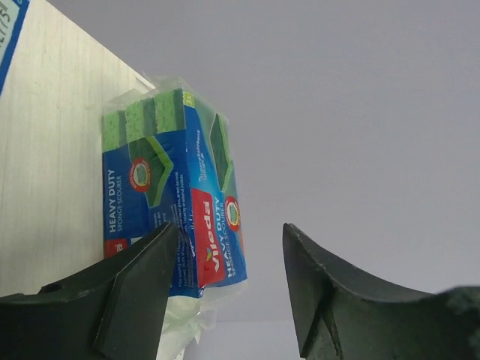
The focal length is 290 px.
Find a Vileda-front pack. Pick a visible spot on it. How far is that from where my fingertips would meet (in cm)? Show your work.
Where the fingertips would meet: pixel (228, 230), depth ≈ 14.8 cm
Vileda-front pack: pixel (169, 170), depth ≈ 15.7 cm
Forward = object depth − fingertip depth = 15.7 − 14.8 = 0.9 cm
Right of the fingertips ≈ -3.2 cm
Down from the fingertips ≈ -3.1 cm
Total distance = √(forward² + right² + down²) = √(0.9² + (-3.2)² + (-3.1)²) = 4.5 cm
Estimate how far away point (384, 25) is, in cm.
27.1
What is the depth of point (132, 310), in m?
0.088
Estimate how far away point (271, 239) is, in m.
0.539
